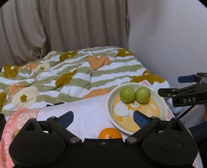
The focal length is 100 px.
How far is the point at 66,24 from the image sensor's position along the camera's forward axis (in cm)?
97.6

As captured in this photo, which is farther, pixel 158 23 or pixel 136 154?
pixel 158 23

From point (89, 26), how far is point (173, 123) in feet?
4.467

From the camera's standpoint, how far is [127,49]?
1297 millimetres

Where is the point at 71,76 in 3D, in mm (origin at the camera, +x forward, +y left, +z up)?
(704, 249, 103)

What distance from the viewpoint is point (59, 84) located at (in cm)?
67.7

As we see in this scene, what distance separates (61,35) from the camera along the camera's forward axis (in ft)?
3.500

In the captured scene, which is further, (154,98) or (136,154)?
(154,98)

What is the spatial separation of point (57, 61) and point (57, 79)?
13.60 inches

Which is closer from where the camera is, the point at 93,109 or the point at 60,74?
the point at 93,109

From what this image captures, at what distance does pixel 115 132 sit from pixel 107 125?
6.2 cm

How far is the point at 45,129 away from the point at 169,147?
0.115m

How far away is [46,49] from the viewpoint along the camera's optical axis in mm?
1082

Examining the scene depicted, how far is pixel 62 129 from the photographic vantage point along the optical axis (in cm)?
7.4

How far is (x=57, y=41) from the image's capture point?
108.7 cm

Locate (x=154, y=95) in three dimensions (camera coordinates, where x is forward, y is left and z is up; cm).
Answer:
(32.0, -18.8, -2.2)

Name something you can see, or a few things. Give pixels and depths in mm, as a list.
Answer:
- striped floral quilt (77, 72): 716 mm
- orange (110, 133): 210 mm
- cream plate (162, 101): 289 mm

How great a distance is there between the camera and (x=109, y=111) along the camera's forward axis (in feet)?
0.894
